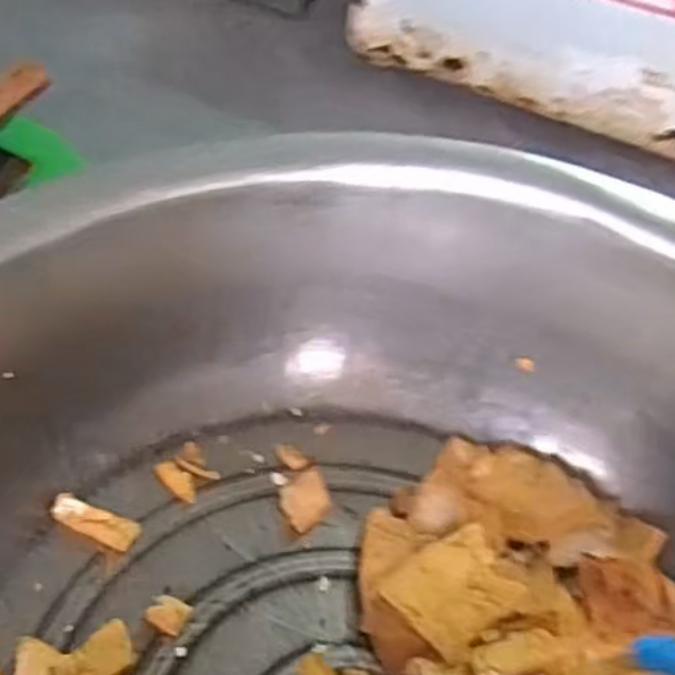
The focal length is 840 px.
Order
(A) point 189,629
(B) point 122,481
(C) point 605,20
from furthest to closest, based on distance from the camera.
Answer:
1. (C) point 605,20
2. (B) point 122,481
3. (A) point 189,629

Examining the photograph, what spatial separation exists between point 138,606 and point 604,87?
211.6cm

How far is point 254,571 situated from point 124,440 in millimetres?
140

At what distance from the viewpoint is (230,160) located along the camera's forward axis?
2.400 m

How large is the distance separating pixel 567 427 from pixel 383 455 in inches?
5.48

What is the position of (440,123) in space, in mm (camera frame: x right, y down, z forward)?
(269, -578, 2557)

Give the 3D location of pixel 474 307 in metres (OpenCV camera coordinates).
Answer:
(0.100, -0.019, 0.668)

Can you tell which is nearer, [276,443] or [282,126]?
[276,443]

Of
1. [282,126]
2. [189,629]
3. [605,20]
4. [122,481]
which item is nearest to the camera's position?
[189,629]

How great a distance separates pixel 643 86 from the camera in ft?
7.608

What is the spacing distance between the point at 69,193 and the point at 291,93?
6.635ft

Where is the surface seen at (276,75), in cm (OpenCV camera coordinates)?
(-18.3, -71.0, 249.1)

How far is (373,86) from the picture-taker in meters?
2.549

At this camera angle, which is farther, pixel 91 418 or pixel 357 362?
pixel 357 362

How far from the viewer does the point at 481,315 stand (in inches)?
26.38

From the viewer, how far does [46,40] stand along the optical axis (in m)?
2.318

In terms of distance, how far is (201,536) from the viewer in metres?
0.596

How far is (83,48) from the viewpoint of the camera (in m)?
2.308

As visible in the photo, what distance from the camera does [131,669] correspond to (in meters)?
0.515

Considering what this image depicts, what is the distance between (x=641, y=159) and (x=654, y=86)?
0.692 feet

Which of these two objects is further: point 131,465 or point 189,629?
point 131,465

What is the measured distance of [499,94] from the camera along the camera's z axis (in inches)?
97.08

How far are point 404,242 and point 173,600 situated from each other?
0.305 m
